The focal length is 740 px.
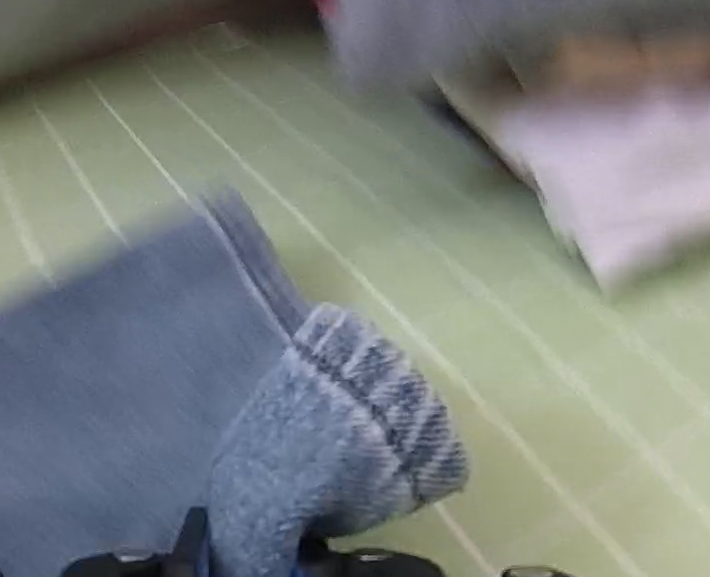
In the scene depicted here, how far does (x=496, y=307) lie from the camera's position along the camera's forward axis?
0.291 meters

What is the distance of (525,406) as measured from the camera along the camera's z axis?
25.3 centimetres

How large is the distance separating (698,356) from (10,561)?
0.842 feet

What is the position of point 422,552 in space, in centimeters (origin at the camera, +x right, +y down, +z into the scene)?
(2.1, 7.7, 20.8)

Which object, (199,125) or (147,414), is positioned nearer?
(147,414)

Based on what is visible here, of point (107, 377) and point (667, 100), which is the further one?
point (667, 100)

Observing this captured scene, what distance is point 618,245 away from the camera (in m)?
0.295

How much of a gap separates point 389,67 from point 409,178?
88 mm

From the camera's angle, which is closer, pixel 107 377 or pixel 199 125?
pixel 107 377

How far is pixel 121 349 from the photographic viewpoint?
242 millimetres

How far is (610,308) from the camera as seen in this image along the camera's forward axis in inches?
11.56

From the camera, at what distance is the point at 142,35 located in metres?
0.461

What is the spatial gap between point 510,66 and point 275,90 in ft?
0.567

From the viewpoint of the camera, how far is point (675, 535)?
213 millimetres

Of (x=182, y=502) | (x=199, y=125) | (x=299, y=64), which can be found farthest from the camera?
(x=299, y=64)

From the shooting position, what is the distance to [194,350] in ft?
0.796

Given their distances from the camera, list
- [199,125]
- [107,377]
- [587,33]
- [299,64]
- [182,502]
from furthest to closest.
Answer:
[299,64] → [199,125] → [587,33] → [107,377] → [182,502]

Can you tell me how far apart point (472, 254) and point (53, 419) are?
0.183 metres

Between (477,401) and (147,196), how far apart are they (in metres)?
0.184

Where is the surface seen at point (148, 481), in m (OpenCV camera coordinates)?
(-0.060, 0.057, 0.208)

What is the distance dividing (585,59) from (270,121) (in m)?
0.177

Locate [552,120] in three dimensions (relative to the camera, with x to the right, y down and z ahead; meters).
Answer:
(0.087, -0.073, 0.310)

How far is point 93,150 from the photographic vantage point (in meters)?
0.372
